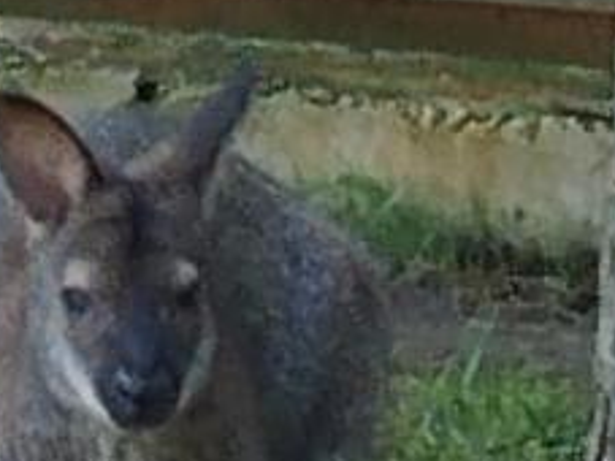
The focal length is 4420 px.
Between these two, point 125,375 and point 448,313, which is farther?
point 448,313

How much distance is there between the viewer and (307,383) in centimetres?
542

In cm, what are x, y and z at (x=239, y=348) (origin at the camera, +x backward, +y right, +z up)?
(-529, -8, -14)

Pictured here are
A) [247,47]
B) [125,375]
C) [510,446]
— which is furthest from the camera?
[247,47]

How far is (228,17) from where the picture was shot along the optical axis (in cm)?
799

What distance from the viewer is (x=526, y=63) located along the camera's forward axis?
779 cm

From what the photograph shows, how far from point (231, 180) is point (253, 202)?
0.15 ft

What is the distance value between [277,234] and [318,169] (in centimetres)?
220

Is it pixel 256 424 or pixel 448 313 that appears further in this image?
pixel 448 313

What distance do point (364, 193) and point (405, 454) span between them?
1.13 metres

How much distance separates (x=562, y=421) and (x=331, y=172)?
1095 mm

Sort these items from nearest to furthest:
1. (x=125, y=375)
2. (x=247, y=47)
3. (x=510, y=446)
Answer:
(x=125, y=375), (x=510, y=446), (x=247, y=47)

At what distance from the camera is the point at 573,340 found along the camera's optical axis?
7.26 metres

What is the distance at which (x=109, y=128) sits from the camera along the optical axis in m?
5.63

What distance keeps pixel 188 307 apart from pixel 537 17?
2817mm

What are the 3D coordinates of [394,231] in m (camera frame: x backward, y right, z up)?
(-7.59, 0.15, 0.00)

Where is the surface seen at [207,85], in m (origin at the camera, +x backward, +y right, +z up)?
(-7.78, -0.18, 0.26)

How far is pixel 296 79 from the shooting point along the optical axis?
779cm

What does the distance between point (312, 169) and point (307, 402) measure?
234 cm

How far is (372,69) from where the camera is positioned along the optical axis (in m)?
7.83

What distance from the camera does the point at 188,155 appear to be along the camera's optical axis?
5152mm

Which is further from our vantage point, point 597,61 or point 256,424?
point 597,61

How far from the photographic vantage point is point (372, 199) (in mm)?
7631
